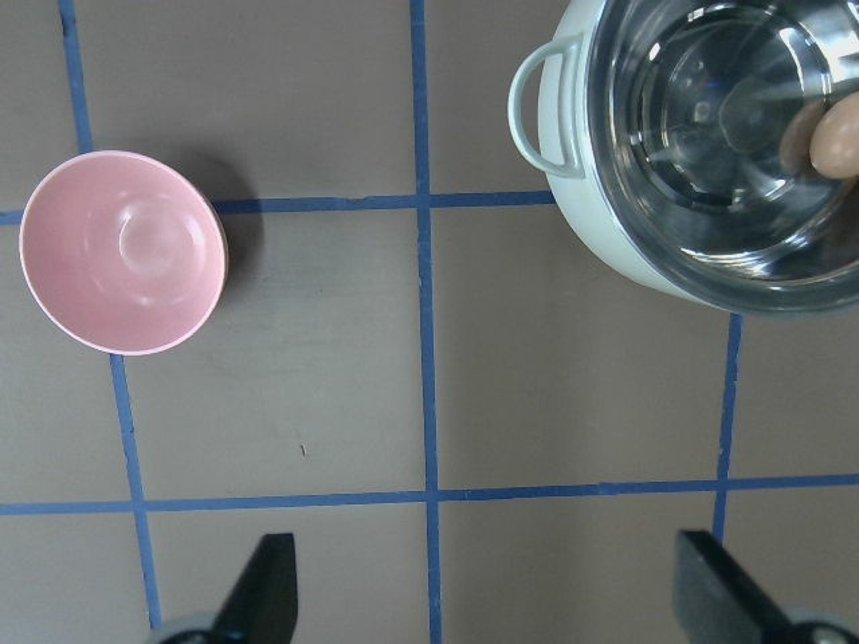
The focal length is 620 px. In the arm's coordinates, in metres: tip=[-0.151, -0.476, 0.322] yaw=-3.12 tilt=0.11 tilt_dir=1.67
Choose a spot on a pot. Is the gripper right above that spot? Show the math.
Pot: pixel (681, 110)
Going straight down, the gripper lands at: (445, 310)
Offset right in the image ≈ 0.152 m
Offset up in the image ≈ 0.140 m
Image right, in the arm's axes = (cos(yaw), sin(yaw)) = (cos(-3.12), sin(-3.12)) = (-1.000, -0.022)
Image up, in the arm's axes = (-sin(yaw), cos(yaw)) = (0.022, -1.000)
Move = offset right × image right + offset up × image up = 0.152 × (-1.000, -0.022) + 0.140 × (0.022, -1.000) = (-0.149, -0.143) m
Goal = tip + move = (-0.151, -0.476) + (-0.149, -0.143) = (-0.300, -0.619) m
Length of the move = √((-0.149)² + (-0.143)²) = 0.207 m
Lined up (within 0.02 m)? 0.207 ≥ 0.02, so no
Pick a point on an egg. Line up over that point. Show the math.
Egg: pixel (836, 133)
Going straight down, the gripper lands at: (445, 310)
Offset right in the image ≈ 0.240 m
Offset up in the image ≈ 0.123 m
Image right, in the arm's axes = (cos(yaw), sin(yaw)) = (cos(-3.12), sin(-3.12)) = (-1.000, -0.022)
Image up, in the arm's axes = (-sin(yaw), cos(yaw)) = (0.022, -1.000)
Move = offset right × image right + offset up × image up = 0.240 × (-1.000, -0.022) + 0.123 × (0.022, -1.000) = (-0.237, -0.128) m
Goal = tip + move = (-0.151, -0.476) + (-0.237, -0.128) = (-0.388, -0.604) m
Length of the move = √((-0.237)² + (-0.128)²) = 0.269 m
Lined up to begin with (within 0.02 m)? 0.269 ≥ 0.02, so no
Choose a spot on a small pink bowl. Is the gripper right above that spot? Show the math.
Small pink bowl: pixel (124, 247)
Going straight down, the gripper lands at: (445, 310)
Offset right in the image ≈ -0.235 m
Offset up in the image ≈ 0.051 m
Image right, in the arm's axes = (cos(yaw), sin(yaw)) = (cos(-3.12), sin(-3.12)) = (-1.000, -0.022)
Image up, in the arm's axes = (-sin(yaw), cos(yaw)) = (0.022, -1.000)
Move = offset right × image right + offset up × image up = -0.235 × (-1.000, -0.022) + 0.051 × (0.022, -1.000) = (0.236, -0.046) m
Goal = tip + move = (-0.151, -0.476) + (0.236, -0.046) = (0.085, -0.522) m
Length of the move = √(0.236² + (-0.046)²) = 0.240 m
Lined up (within 0.02 m)? 0.240 ≥ 0.02, so no
